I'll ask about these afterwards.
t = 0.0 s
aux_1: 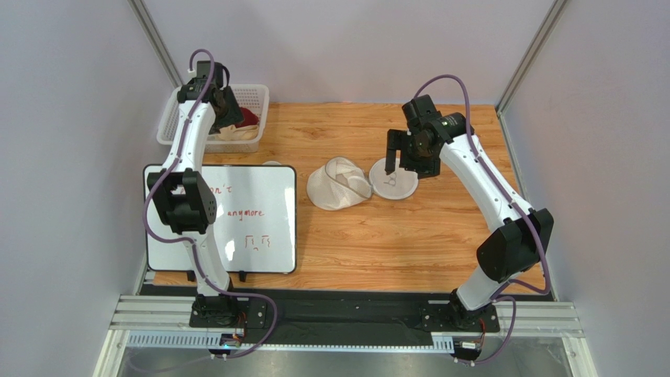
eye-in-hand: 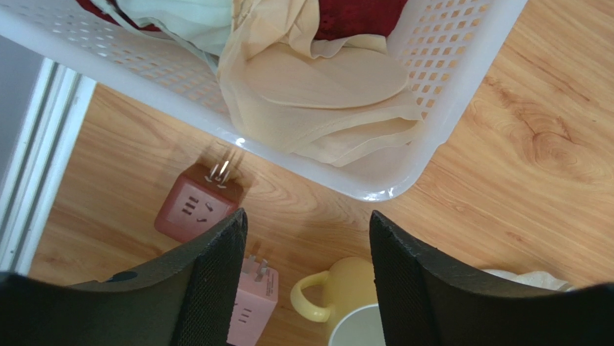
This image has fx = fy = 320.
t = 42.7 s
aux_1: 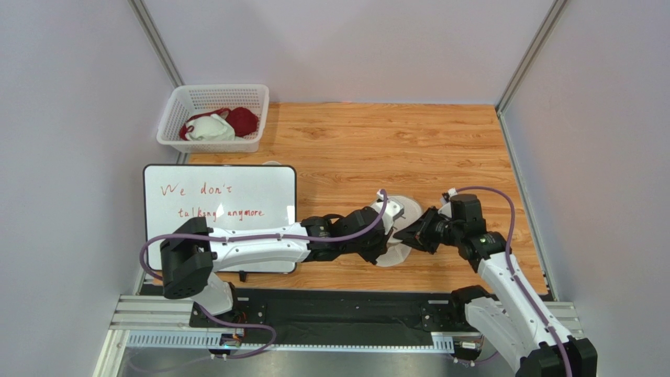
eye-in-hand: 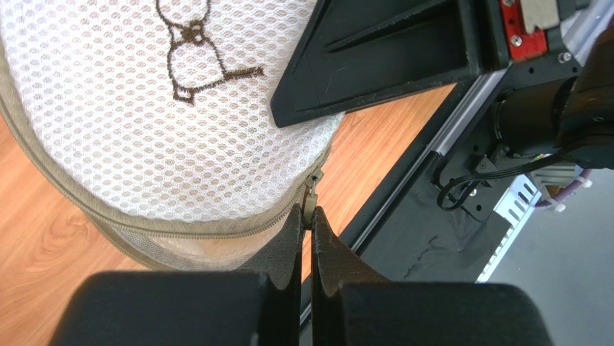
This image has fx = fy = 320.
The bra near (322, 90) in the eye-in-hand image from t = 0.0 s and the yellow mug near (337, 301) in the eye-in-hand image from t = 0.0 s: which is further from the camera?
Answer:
The yellow mug
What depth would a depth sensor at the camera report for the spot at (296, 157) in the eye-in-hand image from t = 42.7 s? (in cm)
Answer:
13.6 centimeters
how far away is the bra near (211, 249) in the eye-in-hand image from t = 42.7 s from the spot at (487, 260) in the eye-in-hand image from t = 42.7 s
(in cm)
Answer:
28.6 centimeters
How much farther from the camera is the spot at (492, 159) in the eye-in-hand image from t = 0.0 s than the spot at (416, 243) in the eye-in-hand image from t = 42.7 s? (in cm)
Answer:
4.8 centimeters
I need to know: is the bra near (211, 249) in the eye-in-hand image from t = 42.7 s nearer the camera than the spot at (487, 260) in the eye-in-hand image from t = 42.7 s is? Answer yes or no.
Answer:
Yes
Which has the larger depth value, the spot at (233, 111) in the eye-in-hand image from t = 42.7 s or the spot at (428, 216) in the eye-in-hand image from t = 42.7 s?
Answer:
The spot at (428, 216) in the eye-in-hand image from t = 42.7 s
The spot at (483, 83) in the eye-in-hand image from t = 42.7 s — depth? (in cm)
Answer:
30.6 centimeters
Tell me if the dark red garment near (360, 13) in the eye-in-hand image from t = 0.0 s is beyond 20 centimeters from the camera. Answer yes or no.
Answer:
Yes
